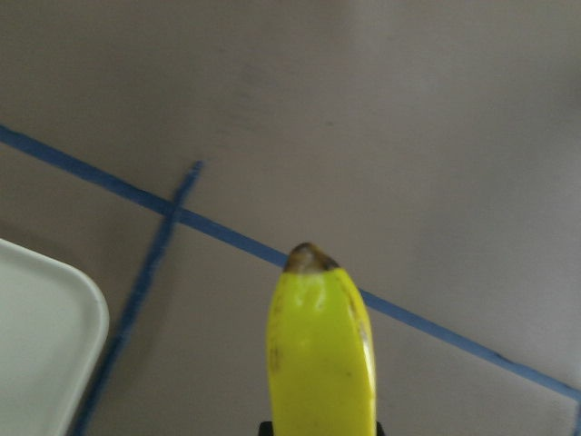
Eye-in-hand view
Is it point (564, 360) or point (331, 175) that's farther from the camera? Answer: Point (564, 360)
What's the as-the-crow-flies distance from point (331, 175) to point (564, 360)? No need to be exact. Answer: 302mm
How far apart are point (388, 255) and point (286, 402) in real space, point to point? No need to be exact. Answer: 226mm
How far off is point (431, 43) from point (396, 299)? No need to be exact. Answer: 224mm
point (431, 43) or point (286, 402) nearer to camera Answer: Point (286, 402)
Estimate depth: point (64, 122). No need to be exact. Answer: 262mm
What distance separates point (388, 255) from the camera? No need to be exact. Answer: 343mm
